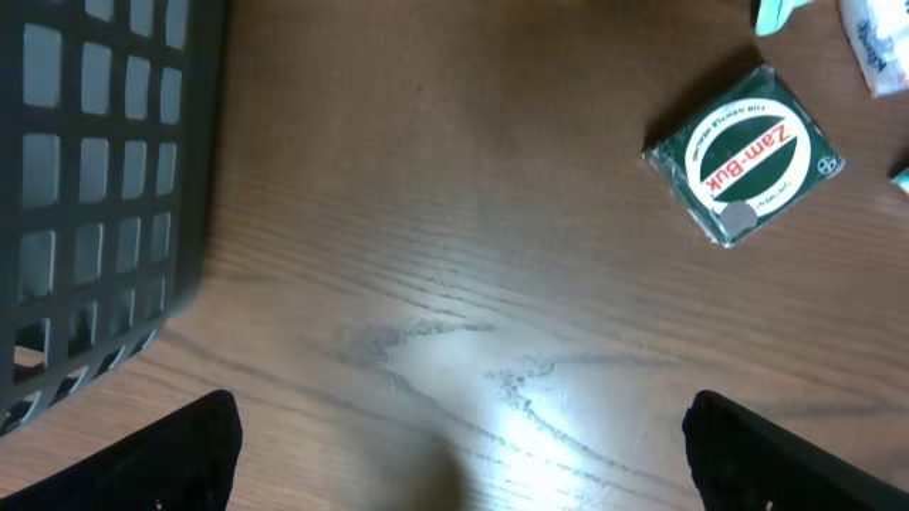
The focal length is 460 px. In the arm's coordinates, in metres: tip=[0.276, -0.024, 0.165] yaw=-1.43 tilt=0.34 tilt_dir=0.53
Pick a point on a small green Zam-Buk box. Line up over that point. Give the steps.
Small green Zam-Buk box: at (749, 155)
Going straight down, the gripper lands at: (496, 271)
Gap right in the image ≈ 0.119 m
Gap up in the image ≈ 0.066 m
Image right, in the arm's axes = (cos(yaw), sin(yaw)) = (cos(-1.43), sin(-1.43)) = (0.140, -0.990)
Image up, in the arm's axes = (-sin(yaw), cos(yaw)) = (0.990, 0.140)
Move = gap right × image right + gap up × image up = 0.119 × (0.140, -0.990) + 0.066 × (0.990, 0.140) = (0.082, -0.109) m
Goal = tip + move = (0.276, -0.024) + (0.082, -0.109) = (0.358, -0.133) m
Distance to move = √(0.082² + (-0.109)²) = 0.136 m
Lined up to begin with (within 0.02 m)? 0.136 ≥ 0.02, so no
